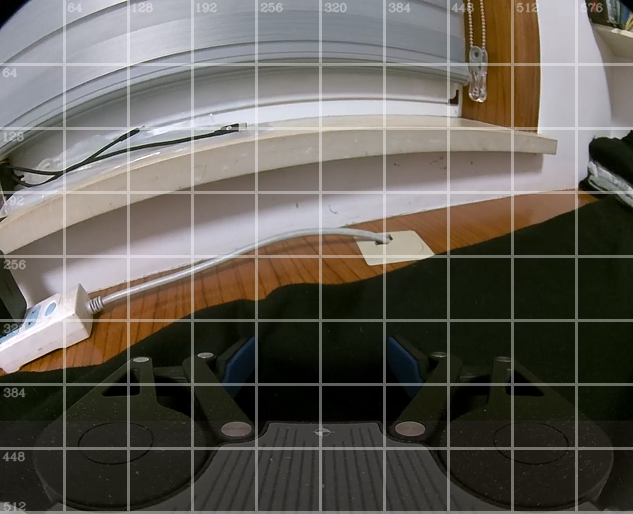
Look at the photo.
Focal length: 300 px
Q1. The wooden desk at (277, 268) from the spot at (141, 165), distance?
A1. 14.5 cm

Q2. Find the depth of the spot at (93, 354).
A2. 17.6 cm

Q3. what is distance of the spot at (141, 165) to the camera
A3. 18.3 cm

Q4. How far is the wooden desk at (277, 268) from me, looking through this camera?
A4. 26.2 cm

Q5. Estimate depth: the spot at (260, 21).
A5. 22.9 cm

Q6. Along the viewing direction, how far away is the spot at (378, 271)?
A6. 25.6 cm

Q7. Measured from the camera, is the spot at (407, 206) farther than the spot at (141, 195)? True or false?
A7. true

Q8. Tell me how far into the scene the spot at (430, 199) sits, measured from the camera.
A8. 35.6 cm

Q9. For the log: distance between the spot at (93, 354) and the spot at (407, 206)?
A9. 35.8 cm

